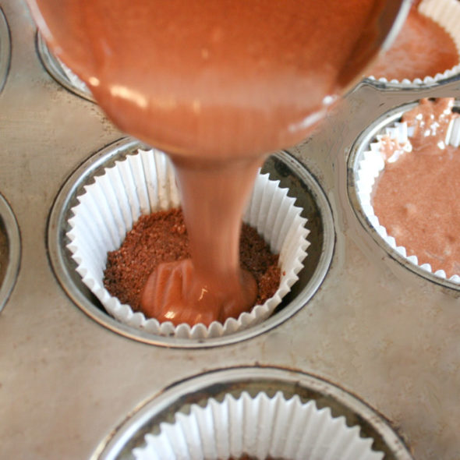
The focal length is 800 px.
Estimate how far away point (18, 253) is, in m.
0.200
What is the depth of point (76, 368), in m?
0.184
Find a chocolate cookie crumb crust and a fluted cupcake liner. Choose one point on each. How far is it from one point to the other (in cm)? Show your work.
Chocolate cookie crumb crust: pixel (172, 248), depth ≈ 22.2 cm
Fluted cupcake liner: pixel (163, 194), depth ≈ 22.8 cm
Gap in the image plane ≈ 1.5 cm
Depth gap = 22.8 - 22.2 = 0.6 cm
Straight-line distance = sqrt(gap in the image plane^2 + depth gap^2) = sqrt(1.5^2 + 0.6^2) = 1.6 cm
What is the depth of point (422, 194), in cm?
22.6
